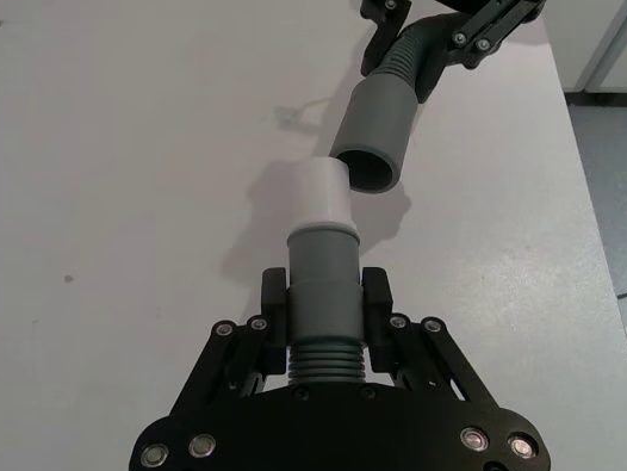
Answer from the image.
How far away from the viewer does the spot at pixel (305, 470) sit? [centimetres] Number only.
9.7
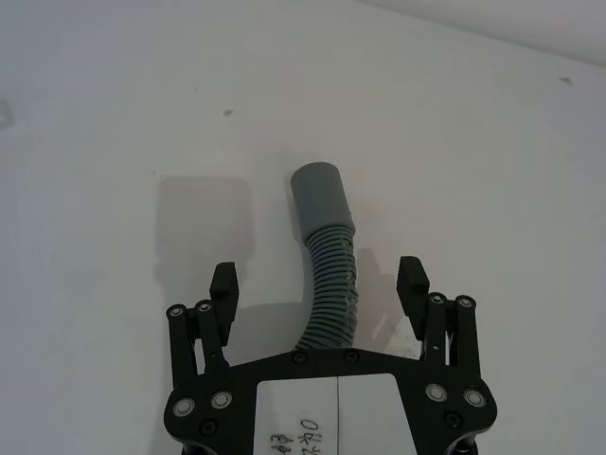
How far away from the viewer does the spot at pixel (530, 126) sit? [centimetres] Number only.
22.3
